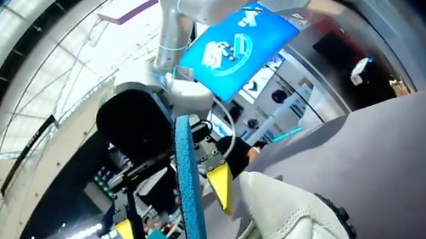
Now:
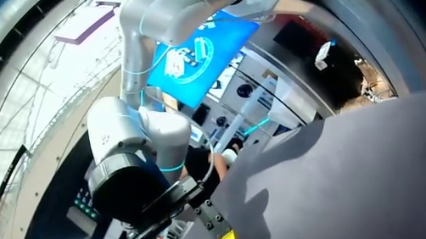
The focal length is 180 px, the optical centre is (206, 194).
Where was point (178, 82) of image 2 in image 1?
[214, 74]
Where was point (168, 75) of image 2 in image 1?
[205, 65]
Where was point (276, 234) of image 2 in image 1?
hidden
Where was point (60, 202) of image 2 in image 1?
[80, 175]
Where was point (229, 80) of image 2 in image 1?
[265, 83]
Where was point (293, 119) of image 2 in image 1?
hidden
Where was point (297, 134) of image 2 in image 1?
[320, 128]
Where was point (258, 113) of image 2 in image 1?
[289, 120]
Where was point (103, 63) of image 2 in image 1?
[143, 49]
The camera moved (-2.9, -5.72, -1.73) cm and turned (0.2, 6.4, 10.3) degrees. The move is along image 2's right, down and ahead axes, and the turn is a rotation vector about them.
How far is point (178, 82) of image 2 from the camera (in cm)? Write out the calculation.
Match in image 1: (214, 74)
Lens distortion: too large to triangulate
Depth by eye ≈ 131.8 cm
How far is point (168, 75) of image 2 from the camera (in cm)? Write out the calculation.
Match in image 1: (205, 65)
Lens distortion: too large to triangulate
Depth by eye ≈ 129.1 cm
